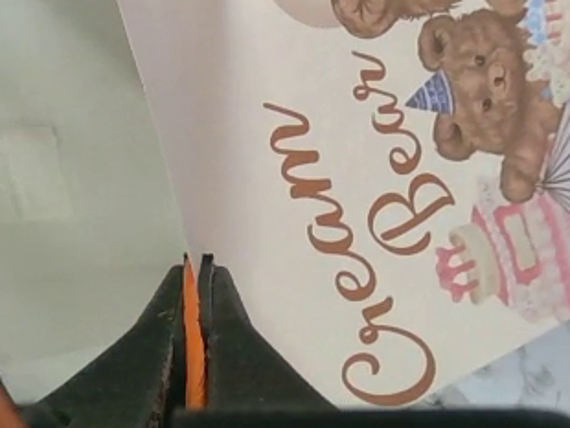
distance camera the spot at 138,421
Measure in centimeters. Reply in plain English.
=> The camera sees the spot at 138,421 at a depth of 7.3cm.
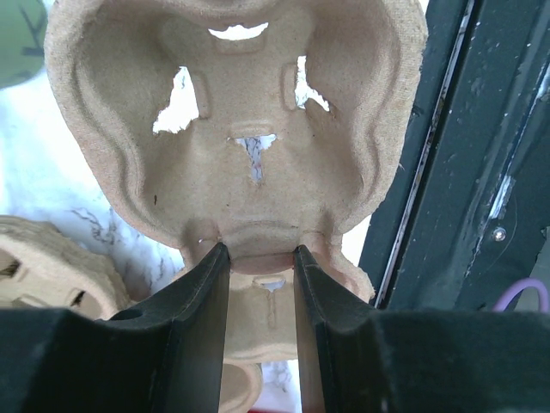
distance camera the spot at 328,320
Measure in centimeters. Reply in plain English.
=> The camera sees the spot at 328,320 at a depth of 7.0cm.
